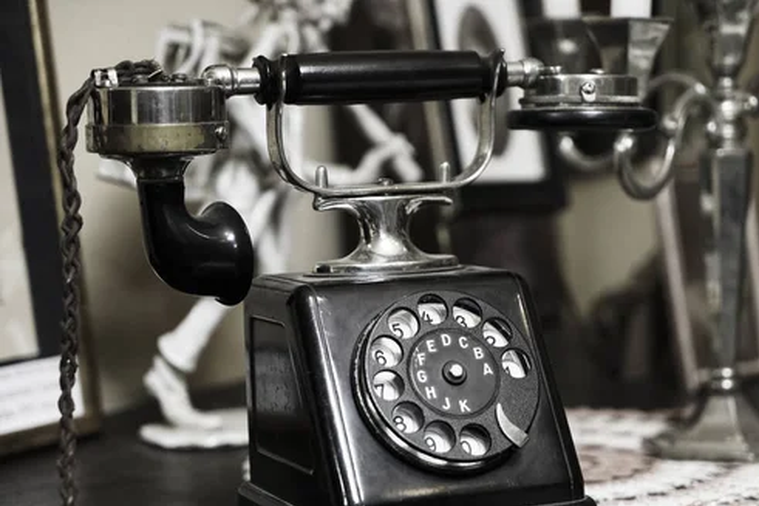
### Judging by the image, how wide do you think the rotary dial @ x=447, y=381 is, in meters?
~0.093 meters

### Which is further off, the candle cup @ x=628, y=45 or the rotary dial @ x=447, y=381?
The candle cup

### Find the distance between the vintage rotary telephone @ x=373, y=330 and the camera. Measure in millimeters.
~1194 millimeters

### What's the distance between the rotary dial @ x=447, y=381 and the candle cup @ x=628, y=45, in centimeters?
~32.4 centimeters

